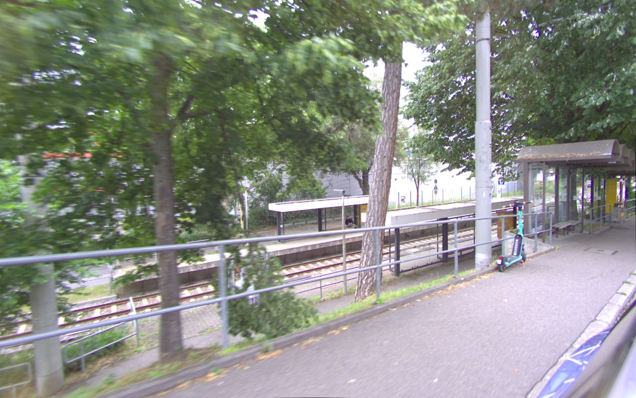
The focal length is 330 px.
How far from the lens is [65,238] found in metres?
3.50

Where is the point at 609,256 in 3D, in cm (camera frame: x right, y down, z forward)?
(668, 132, 743)

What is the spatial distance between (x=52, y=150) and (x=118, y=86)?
42.0 inches

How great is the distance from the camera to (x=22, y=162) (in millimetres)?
3118

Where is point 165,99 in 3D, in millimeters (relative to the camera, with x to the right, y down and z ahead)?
(-1474, -910, 3267)

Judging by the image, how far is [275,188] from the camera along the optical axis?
40.2 meters

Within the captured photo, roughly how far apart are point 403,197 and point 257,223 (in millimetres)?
22474

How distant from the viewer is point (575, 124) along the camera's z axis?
1192 centimetres

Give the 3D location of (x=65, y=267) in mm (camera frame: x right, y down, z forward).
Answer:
(-6242, 1738, 8274)

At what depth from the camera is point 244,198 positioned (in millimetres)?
3948

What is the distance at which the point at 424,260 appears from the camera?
17.5m

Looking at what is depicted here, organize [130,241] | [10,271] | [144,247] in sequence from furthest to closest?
1. [10,271]
2. [144,247]
3. [130,241]

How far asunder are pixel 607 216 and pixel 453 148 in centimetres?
715

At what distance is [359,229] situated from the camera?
3.73m

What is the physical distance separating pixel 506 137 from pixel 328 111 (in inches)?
675

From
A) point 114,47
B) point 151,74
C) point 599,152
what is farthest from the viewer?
point 599,152

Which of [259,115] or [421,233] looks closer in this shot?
[259,115]

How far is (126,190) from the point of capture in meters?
3.45

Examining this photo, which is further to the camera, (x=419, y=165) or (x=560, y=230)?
(x=419, y=165)

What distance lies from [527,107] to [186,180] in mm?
10302

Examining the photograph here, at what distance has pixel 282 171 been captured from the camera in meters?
4.98

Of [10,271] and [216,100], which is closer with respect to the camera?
[216,100]

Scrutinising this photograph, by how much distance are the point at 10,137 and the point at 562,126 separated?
15.3 metres
